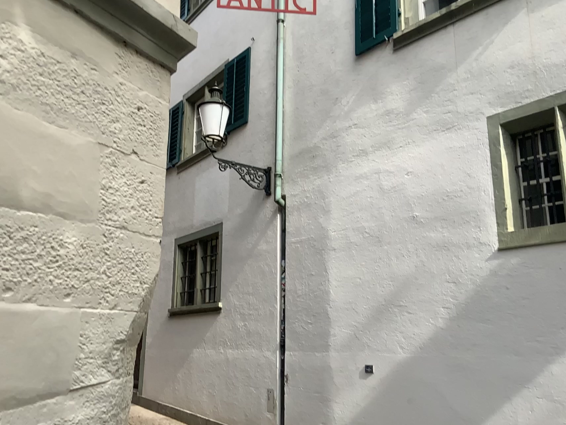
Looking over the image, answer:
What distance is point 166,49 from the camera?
2211 millimetres

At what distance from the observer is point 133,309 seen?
1900mm

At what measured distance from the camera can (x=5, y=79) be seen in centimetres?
159

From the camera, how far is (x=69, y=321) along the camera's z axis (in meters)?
1.68

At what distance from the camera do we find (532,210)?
4610mm

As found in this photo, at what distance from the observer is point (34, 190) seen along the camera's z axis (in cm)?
163

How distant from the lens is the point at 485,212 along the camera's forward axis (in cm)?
487

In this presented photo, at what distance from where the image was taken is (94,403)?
5.69ft

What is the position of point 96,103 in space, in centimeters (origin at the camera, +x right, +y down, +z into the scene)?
(-67, -39, 189)

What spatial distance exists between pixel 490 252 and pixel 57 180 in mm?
4082

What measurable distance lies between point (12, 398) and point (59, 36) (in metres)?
1.17

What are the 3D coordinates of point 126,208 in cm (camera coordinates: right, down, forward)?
(-58, -2, 195)

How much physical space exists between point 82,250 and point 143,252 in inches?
11.0

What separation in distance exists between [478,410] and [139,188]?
397 cm

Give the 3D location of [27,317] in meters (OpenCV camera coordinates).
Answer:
(-0.77, 0.31, 1.56)

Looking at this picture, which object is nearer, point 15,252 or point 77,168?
point 15,252

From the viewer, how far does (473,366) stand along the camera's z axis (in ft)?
15.7

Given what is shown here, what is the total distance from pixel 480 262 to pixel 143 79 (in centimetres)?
375

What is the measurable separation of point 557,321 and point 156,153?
12.0 feet
